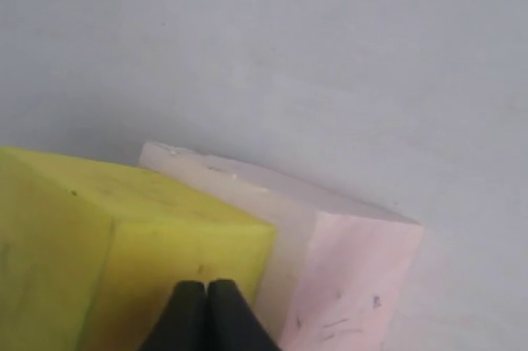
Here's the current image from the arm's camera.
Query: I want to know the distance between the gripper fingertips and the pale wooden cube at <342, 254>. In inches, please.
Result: Around 2.2 in, I'd say.
